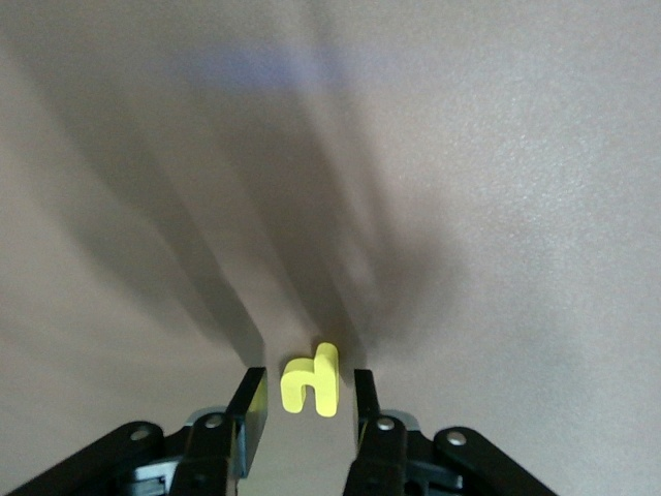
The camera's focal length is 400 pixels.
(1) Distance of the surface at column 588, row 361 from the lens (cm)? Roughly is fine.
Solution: 14 cm
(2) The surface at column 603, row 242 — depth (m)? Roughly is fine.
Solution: 0.12 m
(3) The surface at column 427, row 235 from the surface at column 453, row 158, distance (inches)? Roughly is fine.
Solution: 1 in
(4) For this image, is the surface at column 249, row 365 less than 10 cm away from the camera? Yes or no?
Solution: No
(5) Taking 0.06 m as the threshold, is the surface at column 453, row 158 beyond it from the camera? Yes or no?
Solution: Yes
